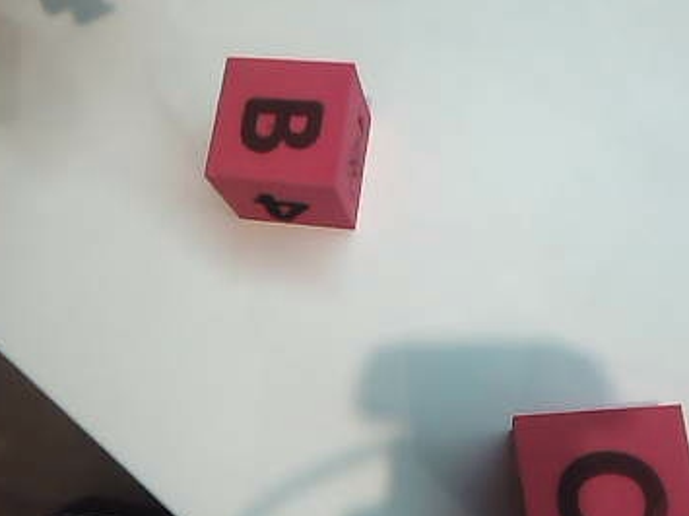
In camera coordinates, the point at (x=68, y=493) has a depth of 110.9 centimeters.
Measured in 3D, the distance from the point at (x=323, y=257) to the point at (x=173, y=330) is 7.0 centimeters.
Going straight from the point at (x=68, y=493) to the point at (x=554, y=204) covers 92.7 centimeters.
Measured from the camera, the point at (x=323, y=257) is 36.4 centimeters away.
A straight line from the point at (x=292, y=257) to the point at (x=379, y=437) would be 8.2 centimeters long.
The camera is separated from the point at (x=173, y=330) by 36.5 centimeters.
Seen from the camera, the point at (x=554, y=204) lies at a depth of 35.5 centimeters.
